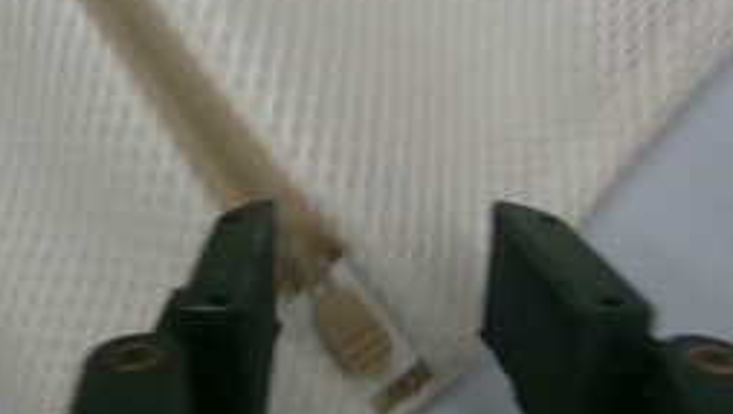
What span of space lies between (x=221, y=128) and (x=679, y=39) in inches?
3.93

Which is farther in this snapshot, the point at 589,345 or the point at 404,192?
the point at 404,192

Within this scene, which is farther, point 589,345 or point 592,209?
point 592,209

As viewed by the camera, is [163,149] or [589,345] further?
[163,149]

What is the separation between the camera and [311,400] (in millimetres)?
114

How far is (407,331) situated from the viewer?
4.93 inches

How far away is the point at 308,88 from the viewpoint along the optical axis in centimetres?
13.5

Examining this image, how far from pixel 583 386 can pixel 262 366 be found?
0.039 m

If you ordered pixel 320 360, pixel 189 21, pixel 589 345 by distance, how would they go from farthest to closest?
pixel 189 21
pixel 320 360
pixel 589 345

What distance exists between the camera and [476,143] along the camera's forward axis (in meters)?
0.136

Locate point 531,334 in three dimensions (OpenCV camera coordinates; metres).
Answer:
(0.021, 0.017, 0.083)

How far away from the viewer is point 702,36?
139mm

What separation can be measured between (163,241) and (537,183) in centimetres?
7.9

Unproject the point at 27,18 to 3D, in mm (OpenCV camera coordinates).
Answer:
(-76, -42, 137)

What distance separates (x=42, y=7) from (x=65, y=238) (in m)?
0.052

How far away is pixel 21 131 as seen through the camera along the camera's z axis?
136 mm

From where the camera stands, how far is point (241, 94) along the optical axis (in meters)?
0.133

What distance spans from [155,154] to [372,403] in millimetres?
68

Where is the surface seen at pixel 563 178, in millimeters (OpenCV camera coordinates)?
(41, -6, 134)

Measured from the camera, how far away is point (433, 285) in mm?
125

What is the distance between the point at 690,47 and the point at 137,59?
0.119 meters

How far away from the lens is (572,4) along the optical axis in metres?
0.145

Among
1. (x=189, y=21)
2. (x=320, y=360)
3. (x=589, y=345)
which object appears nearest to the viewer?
(x=589, y=345)
